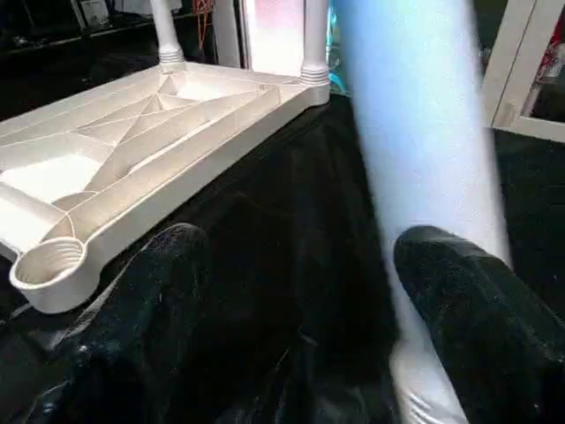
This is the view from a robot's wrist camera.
For the point at (211, 316) versus the point at (535, 313), closer to the camera is the point at (535, 313).
The point at (79, 307) is at a depth of 29.0 centimeters.
The distance from the camera to the point at (531, 318) is 6.4 centimeters.
The point at (131, 301) has a depth from the camera of 6.9 centimeters.
The estimated distance from the point at (131, 301) to the point at (79, 307) is 26.9 centimeters.
The range from the camera to the point at (22, 370) is 24.6 centimeters.
Going straight from the point at (211, 316) to the point at (531, 318) covers 25.0 centimeters.
